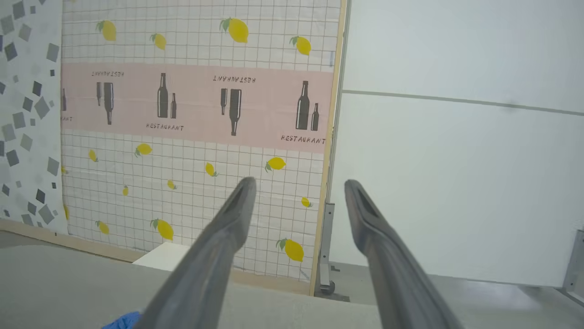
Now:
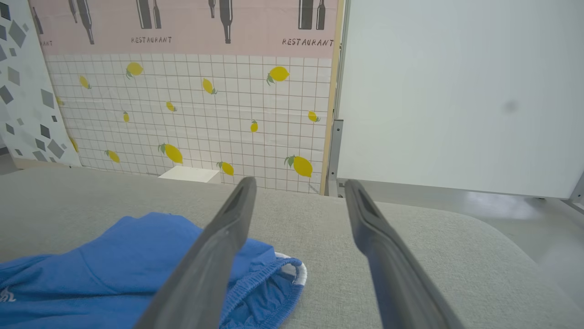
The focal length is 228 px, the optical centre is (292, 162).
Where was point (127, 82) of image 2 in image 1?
[134, 160]
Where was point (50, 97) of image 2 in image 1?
[56, 165]
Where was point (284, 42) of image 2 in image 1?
[283, 138]
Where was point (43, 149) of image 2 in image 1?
[33, 213]
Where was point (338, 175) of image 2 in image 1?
[330, 258]
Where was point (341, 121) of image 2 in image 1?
[332, 205]
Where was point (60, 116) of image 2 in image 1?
[61, 184]
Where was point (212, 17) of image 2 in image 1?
[222, 114]
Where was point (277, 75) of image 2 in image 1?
[275, 164]
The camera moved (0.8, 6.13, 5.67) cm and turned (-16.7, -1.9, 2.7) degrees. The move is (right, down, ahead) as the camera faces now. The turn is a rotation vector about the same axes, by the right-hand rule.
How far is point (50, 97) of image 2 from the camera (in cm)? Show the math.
Match in image 1: (56, 165)
Lens distortion: too large to triangulate
Estimated depth ≈ 98.9 cm
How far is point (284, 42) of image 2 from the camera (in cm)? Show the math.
Match in image 1: (283, 138)
Lens distortion: small
With the camera's turn undone = (283, 138) rotated by (16.7, 1.9, -2.7) degrees = (287, 67)
Disparity in y = 67 - 42 = 25 px
Pixels from centre = 67 - 162 = -95 px
Depth = (focal length * move down - pixels from centre * move ahead) / disparity = (228 * 6.13 - (-95) * 5.67) / 25 = (1397.64 - (-538.65)) / 25 = 1936.29 / 25 = 77.5 cm
